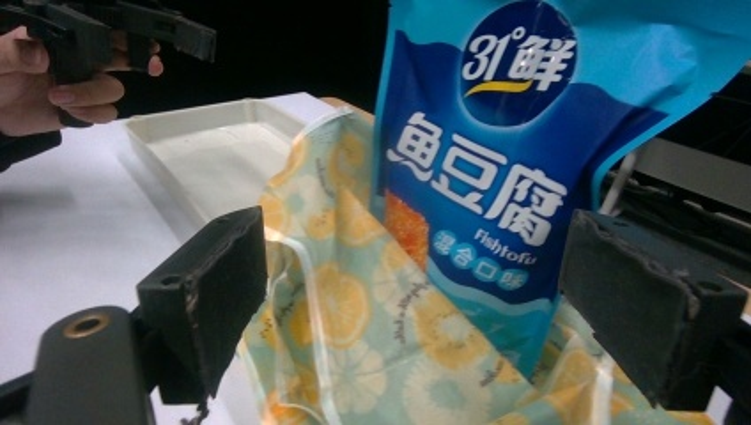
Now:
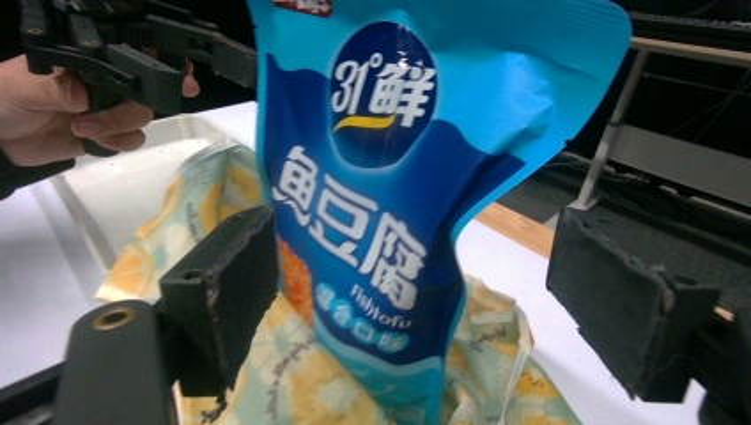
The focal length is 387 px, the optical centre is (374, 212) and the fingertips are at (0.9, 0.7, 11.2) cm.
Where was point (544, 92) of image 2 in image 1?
[689, 56]
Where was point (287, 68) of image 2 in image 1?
[419, 41]
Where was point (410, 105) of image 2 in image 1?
[547, 72]
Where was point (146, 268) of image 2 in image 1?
[283, 212]
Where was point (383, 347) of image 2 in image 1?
[503, 285]
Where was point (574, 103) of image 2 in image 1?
[720, 63]
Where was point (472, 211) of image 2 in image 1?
[615, 155]
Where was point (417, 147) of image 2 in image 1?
[554, 106]
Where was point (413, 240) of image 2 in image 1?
[553, 183]
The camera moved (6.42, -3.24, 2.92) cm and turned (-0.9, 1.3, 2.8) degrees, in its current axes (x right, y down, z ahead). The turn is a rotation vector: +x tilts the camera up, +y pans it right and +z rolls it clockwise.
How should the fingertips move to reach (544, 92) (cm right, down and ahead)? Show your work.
Match in image 1: (689, 56)
Lens distortion: small
Corrected for the turn = (689, 56) rotated by (0.9, -1.3, -2.8) degrees = (669, 37)
Shift in x = 669 − 544 = 125 px
Pixels from centre = 669 − 374 = 295 px
Depth = (focal length × move right − pixels from centre × move ahead) / shift = (387 × 6.42 − 295 × 2.92) / 125 = (2484.54 − 861.4) / 125 = 1623.14 / 125 = 13.0 cm
Right of the camera = (x − centre x) × depth / focal length = (544 − 374) × 13.0 / 387 = 5.7 cm
Down from the camera = (y − centre y) × depth / focal length = (92 − 212) × 13.0 / 387 = -4.0 cm
Offset = (right, down, depth) − fingertips = (5.7, -4.0, 13.0) − (0.9, 0.7, 11.2) = (4.8, -4.7, 1.8) cm
Is that point where the fingertips would close? no
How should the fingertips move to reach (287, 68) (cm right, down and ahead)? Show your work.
Match in image 1: (419, 41)
Lens distortion: small
Corrected for the turn = (419, 41) rotated by (0.9, -1.3, -2.8) degrees = (402, 32)
Shift in x = 402 − 287 = 115 px
Pixels from centre = 402 − 374 = 28 px
Depth = (focal length × move right − pixels from centre × move ahead) / shift = (387 × 6.42 − 28 × 2.92) / 115 = (2484.54 − 81.76) / 115 = 2402.78 / 115 = 20.9 cm
Right of the camera = (x − centre x) × depth / focal length = (287 − 374) × 20.9 / 387 = -4.7 cm
Down from the camera = (y − centre y) × depth / focal length = (68 − 212) × 20.9 / 387 = -7.8 cm
Offset = (right, down, depth) − fingertips = (-4.7, -7.8, 20.9) − (0.9, 0.7, 11.2) = (-5.6, -8.5, 9.7) cm
Is that point where the fingertips would close? no
